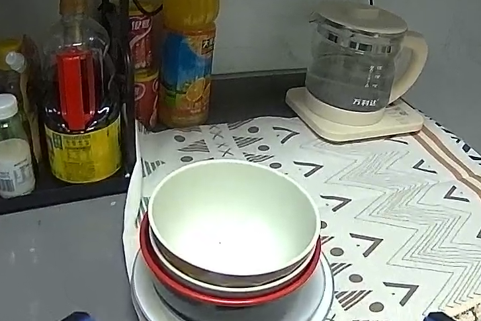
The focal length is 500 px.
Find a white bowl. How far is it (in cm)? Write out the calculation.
Position in the image: (238, 220)
Opposite edges: (149, 217), (319, 227)
Size in the image = sqrt((319 - 149)^2 + (227 - 217)^2) = 170 px
Real size ≈ 15.3 cm
Distance = focal length * real size / size in the image = 500 * 15.3 / 170 = 45.0 cm
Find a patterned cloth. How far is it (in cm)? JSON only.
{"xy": [425, 229], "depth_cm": 65.2}
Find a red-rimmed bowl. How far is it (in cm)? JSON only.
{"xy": [175, 286], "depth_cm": 39.7}
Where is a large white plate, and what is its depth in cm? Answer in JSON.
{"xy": [311, 304], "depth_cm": 47.0}
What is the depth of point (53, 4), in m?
0.619
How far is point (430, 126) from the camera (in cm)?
88.8
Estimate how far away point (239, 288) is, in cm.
39.0
